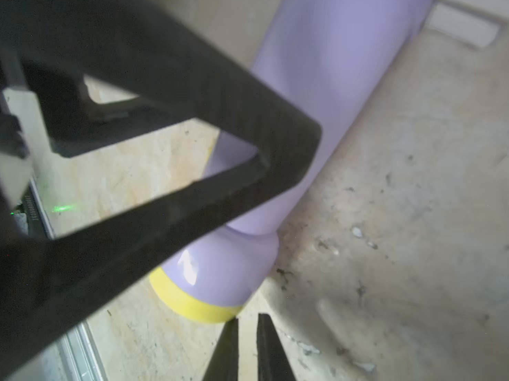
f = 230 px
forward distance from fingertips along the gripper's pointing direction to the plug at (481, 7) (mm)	17
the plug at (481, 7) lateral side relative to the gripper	right
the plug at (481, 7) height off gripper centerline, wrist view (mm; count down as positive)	-101
